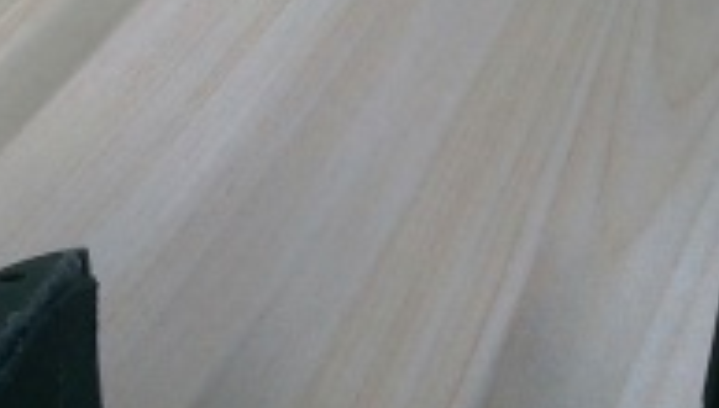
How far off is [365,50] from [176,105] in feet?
0.133

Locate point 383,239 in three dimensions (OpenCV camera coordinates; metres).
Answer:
(0.004, 0.006, 0.144)

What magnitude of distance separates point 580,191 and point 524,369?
39mm

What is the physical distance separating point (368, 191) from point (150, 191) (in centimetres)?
4.0

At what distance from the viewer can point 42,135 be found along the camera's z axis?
0.145 m

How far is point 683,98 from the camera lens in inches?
6.79

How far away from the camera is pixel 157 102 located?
0.499 ft

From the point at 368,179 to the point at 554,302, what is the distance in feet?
0.131

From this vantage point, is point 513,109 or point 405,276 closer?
point 405,276

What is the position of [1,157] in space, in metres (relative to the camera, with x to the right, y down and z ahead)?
(-0.064, -0.008, 0.141)

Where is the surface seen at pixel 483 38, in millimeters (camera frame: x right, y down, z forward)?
(26, -35, 173)

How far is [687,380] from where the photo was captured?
0.139 meters

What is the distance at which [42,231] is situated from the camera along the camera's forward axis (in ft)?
0.444

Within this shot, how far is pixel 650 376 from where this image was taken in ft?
0.453

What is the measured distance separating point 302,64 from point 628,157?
0.067 metres

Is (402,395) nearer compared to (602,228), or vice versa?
(402,395)

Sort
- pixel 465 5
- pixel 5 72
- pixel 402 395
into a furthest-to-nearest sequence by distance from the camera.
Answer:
pixel 465 5
pixel 5 72
pixel 402 395

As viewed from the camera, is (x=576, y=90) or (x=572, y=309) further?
(x=576, y=90)

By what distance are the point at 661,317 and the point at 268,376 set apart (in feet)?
0.232

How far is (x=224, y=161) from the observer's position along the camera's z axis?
0.148 m

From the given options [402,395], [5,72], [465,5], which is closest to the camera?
[402,395]

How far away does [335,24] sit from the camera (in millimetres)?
169

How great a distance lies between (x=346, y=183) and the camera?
14.9cm
